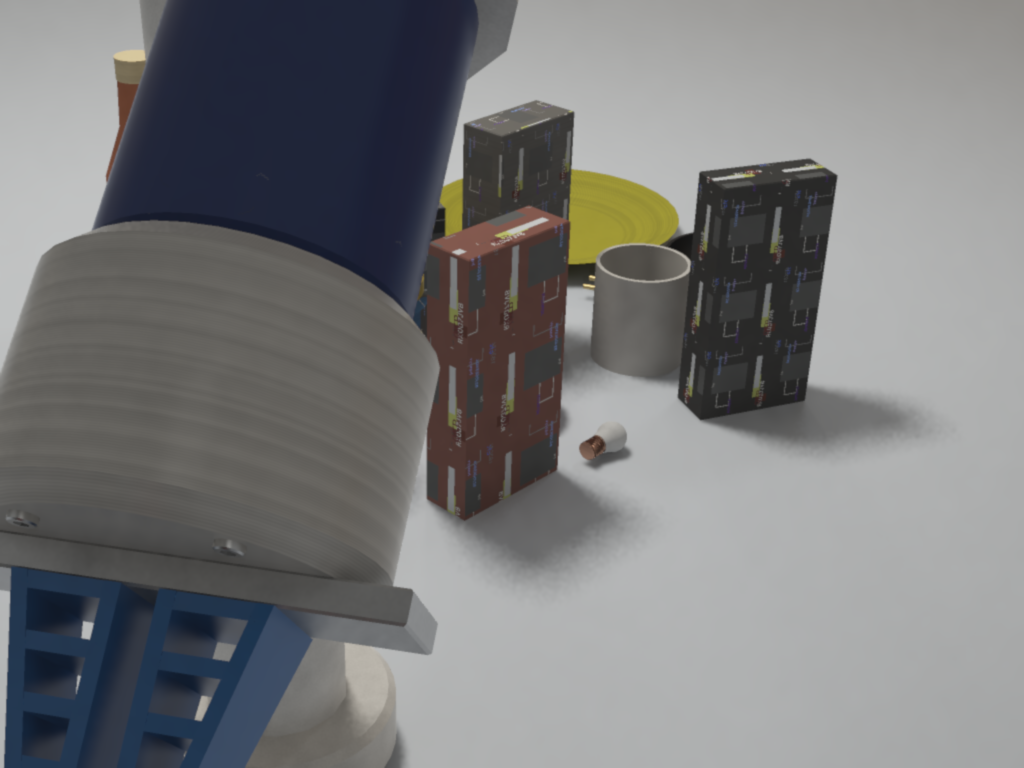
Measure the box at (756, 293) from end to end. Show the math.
Actual size ≈ 19.0 cm
Edges: (745, 411), (769, 163)
Apparent size = √((769 − 745)² + (411 − 163)²) = 249 px
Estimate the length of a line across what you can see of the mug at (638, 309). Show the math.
Actual size ≈ 11.1 cm
Edges: (632, 375), (644, 244)
Apparent size = √((644 − 632)² + (375 − 244)²) = 132 px
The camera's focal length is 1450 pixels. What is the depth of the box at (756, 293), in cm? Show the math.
Depth = focal length × actual size / apparent size = 1450 × 19.0 / 249 = 110.6 cm
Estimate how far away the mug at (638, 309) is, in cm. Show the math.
Depth = focal length × actual size / apparent size = 1450 × 11.1 / 132 = 121.9 cm
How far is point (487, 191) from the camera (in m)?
1.09
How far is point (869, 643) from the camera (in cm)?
86.5
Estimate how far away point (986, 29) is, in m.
2.12
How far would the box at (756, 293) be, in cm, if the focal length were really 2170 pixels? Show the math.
Depth = focal length × actual size / apparent size = 2170 × 19.0 / 249 = 165.6 cm
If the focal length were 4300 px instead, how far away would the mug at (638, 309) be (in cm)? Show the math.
Depth = focal length × actual size / apparent size = 4300 × 11.1 / 132 = 361.6 cm
